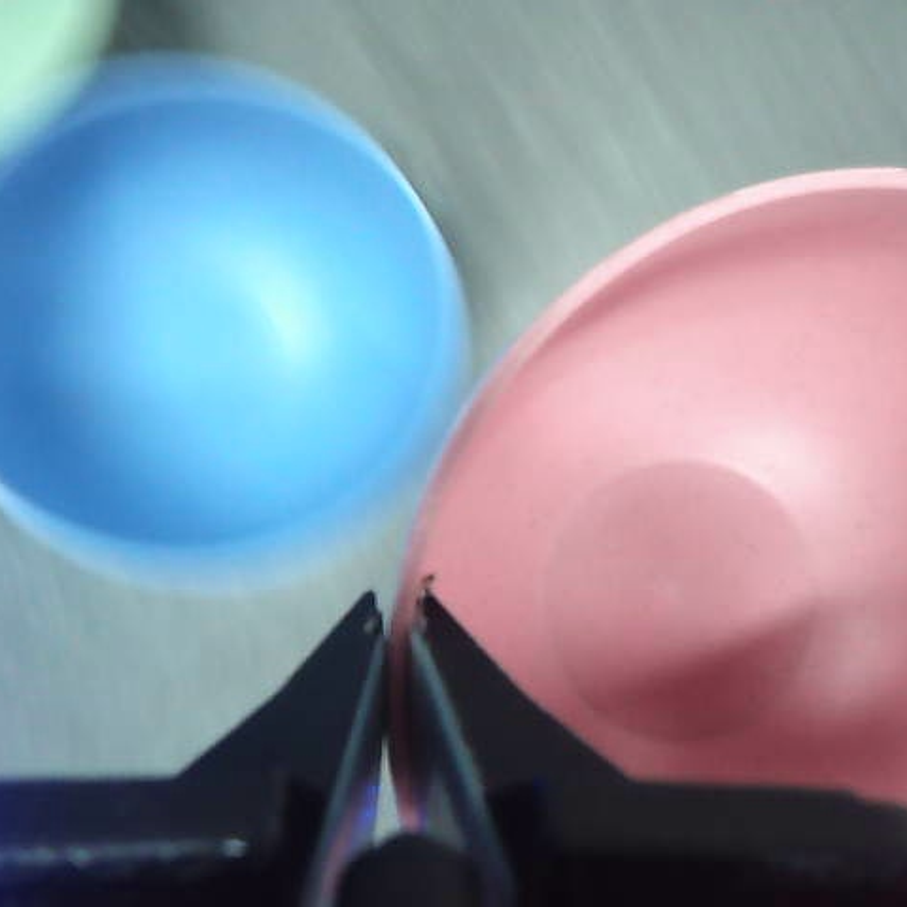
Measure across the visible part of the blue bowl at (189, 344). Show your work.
Actual span ≈ 13.5 cm
Opposite edges: (40, 135), (343, 524)
Span in the image = √((343 - 40)² + (524 - 135)²) = 493 px
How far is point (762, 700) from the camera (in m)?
0.172
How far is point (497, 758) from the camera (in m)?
0.083
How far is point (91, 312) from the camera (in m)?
0.276
